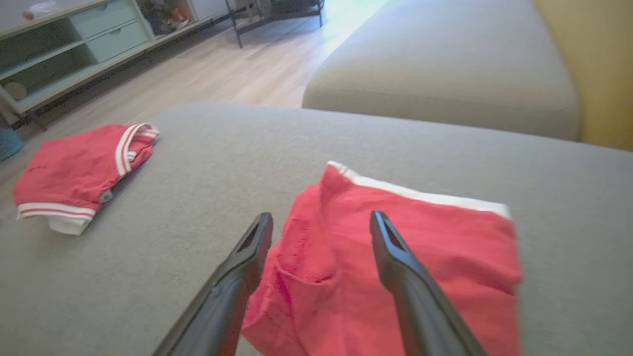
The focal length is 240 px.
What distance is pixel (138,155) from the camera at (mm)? 348 millimeters
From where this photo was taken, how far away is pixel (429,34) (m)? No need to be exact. 0.60 meters
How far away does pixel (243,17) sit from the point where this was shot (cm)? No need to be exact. 260 centimeters
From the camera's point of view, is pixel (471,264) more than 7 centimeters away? yep
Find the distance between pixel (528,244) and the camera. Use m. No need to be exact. 0.19 meters
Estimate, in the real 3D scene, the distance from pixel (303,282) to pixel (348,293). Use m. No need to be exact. 0.03 meters
